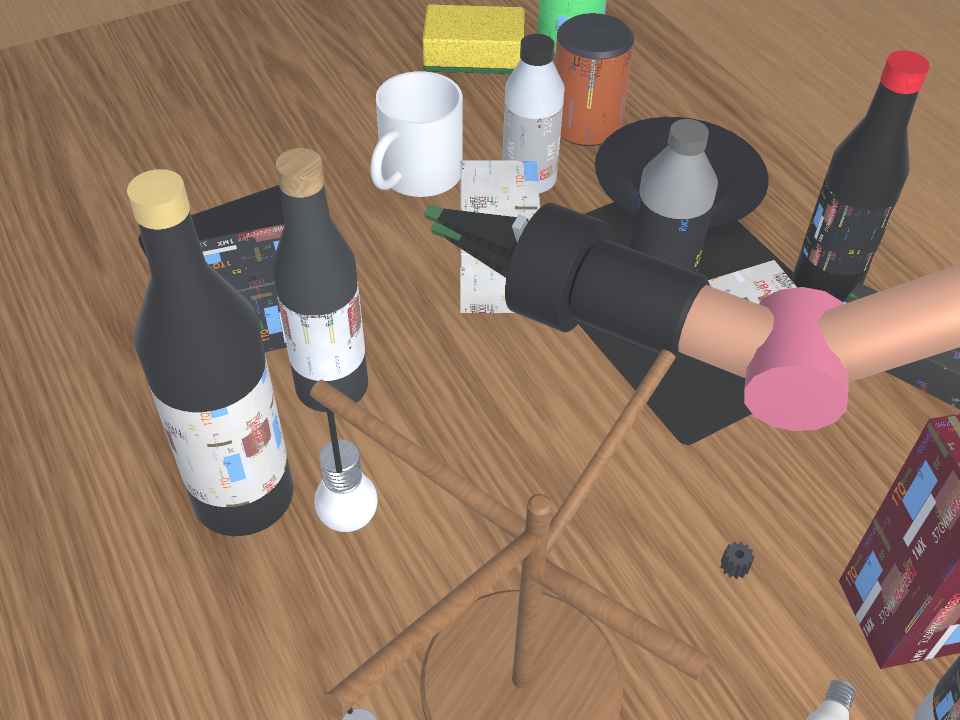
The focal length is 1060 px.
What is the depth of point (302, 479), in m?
0.814
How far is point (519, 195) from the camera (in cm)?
92.0
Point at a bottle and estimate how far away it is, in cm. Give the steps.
Pixel: (317, 286)
Opposite edges: (275, 286), (356, 271)
Size in the image = √((356 - 275)² + (286 - 271)²) = 82 px
True size ≈ 5.8 cm
Distance = focal length × true size / size in the image = 1060 × 5.8 / 82 = 75.0 cm
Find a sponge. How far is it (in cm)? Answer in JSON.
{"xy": [472, 38], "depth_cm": 112.8}
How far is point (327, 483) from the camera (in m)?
0.677
